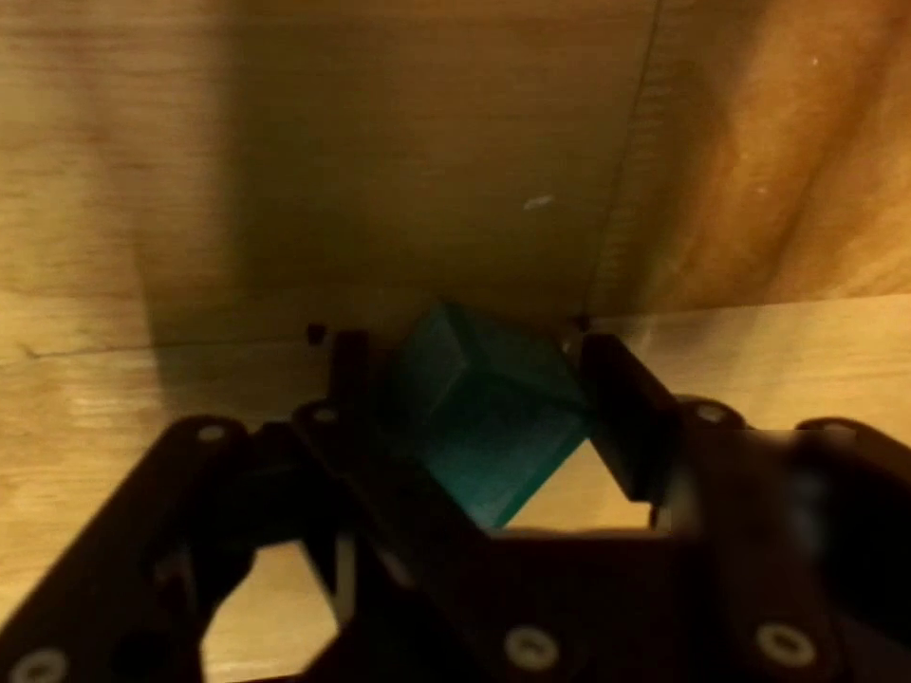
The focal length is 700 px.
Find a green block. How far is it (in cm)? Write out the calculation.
Location: (496, 437)
Edges: (407, 339), (557, 469)
Size in pixels = sqrt((557 - 407)^2 + (469 - 339)^2) = 198 px
True size ≈ 4.3 cm
Depth = focal length * true size / size in pixels = 700 * 4.3 / 198 = 15.2 cm
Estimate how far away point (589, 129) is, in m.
0.139
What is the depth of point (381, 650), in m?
0.077
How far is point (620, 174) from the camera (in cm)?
14.5
